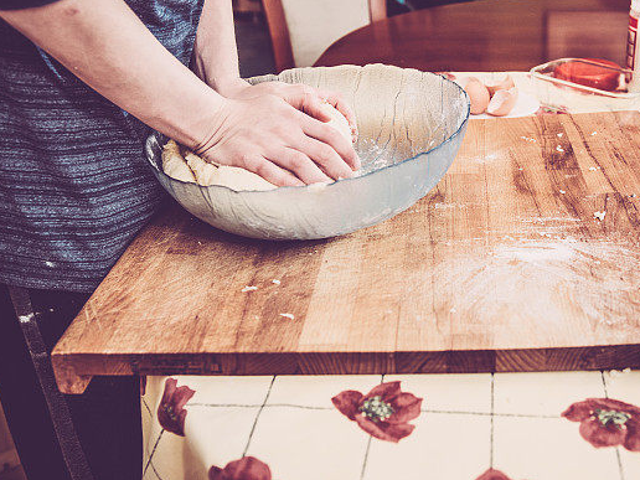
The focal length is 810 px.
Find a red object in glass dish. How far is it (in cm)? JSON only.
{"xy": [589, 73], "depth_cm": 109.4}
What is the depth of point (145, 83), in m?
0.710
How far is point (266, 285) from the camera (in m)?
0.702
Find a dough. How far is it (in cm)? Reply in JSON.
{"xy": [230, 175], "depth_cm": 73.4}
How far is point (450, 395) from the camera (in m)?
0.635
